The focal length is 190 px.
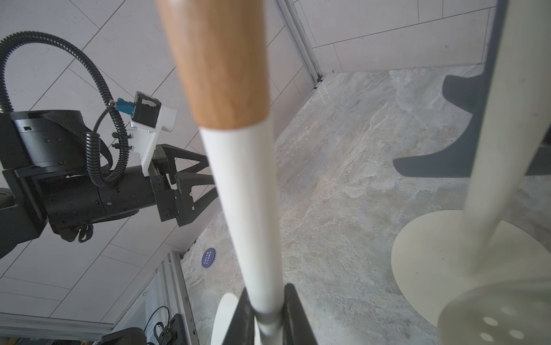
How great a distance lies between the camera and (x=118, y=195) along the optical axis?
25.6cm

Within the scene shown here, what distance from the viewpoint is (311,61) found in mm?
620

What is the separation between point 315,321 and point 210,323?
0.239m

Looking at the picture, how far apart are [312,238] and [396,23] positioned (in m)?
0.437

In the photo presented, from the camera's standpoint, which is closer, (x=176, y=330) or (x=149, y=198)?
(x=149, y=198)

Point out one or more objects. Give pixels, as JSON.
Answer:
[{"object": "wooden handle", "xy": [220, 59]}]

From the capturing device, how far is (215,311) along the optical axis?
41.8 cm

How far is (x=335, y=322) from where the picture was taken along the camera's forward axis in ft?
0.920

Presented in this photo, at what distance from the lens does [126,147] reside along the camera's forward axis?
0.246 meters

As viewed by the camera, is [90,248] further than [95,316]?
No

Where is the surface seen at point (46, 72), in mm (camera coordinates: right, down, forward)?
(-447, -210, 394)

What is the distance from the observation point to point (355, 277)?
0.962 ft

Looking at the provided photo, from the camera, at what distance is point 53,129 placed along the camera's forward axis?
21.5 cm

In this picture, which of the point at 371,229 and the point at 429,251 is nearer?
the point at 429,251

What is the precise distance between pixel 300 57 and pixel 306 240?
0.537 meters

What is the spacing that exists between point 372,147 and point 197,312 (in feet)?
1.675

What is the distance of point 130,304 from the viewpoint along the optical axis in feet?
2.059

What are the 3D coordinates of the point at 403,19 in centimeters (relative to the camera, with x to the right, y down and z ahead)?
(26.8, -29.7, 37.9)
